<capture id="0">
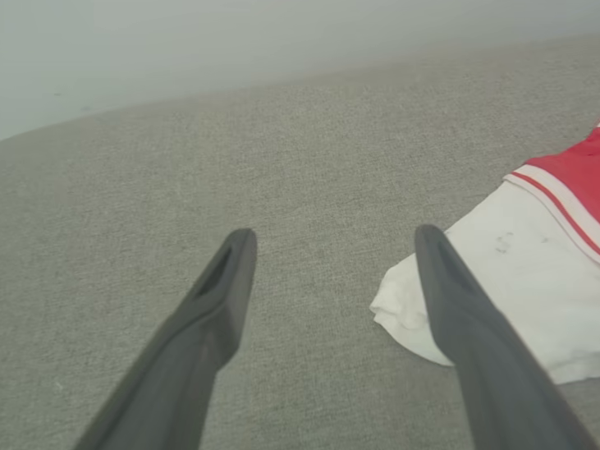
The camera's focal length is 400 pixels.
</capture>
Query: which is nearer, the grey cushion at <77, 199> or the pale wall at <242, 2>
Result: The grey cushion.
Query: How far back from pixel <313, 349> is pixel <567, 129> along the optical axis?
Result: 6.3 cm.
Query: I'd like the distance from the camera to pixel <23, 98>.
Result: 56.5 cm.
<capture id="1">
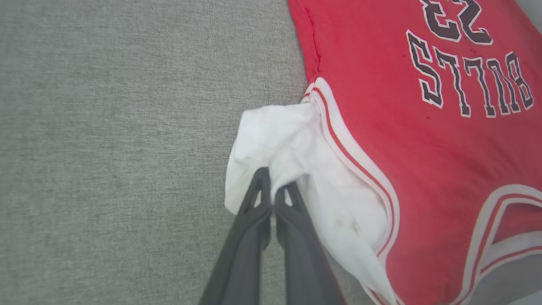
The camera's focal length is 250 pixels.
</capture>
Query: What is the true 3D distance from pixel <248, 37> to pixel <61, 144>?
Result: 12.7 cm.
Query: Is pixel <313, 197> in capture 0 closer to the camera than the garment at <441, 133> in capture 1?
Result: No.
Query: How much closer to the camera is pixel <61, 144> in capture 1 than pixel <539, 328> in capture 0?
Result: 4.5 cm.
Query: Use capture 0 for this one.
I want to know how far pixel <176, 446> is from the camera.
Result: 6.7 cm.
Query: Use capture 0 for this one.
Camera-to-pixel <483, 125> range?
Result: 28.1 cm.
